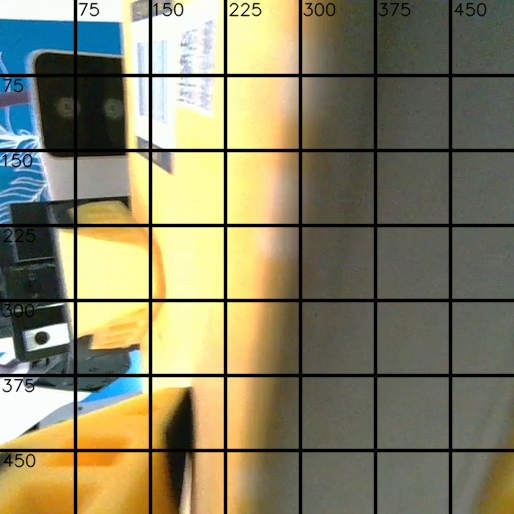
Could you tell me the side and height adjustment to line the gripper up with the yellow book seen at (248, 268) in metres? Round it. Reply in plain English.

Jog 0.00 m left and 0.05 m up.

